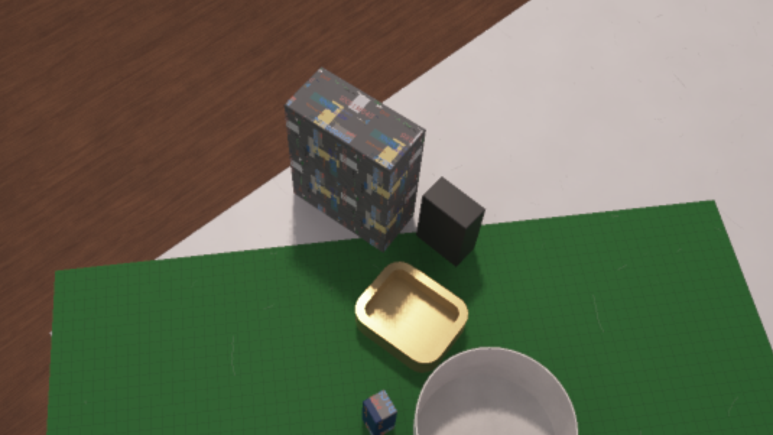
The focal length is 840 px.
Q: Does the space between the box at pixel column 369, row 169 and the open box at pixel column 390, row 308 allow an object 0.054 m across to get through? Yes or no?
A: no
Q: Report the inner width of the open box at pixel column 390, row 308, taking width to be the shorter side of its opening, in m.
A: 0.059 m
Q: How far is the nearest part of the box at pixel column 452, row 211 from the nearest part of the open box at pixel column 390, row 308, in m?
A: 0.037 m
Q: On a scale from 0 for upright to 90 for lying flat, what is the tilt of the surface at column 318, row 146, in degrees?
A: 0°
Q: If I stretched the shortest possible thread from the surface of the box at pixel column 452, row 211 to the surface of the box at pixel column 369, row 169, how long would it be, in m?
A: 0.015 m
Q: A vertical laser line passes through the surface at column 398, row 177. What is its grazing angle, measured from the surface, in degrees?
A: 0°
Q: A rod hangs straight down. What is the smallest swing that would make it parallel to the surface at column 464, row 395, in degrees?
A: 90°
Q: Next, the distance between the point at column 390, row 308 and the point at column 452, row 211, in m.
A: 0.111 m
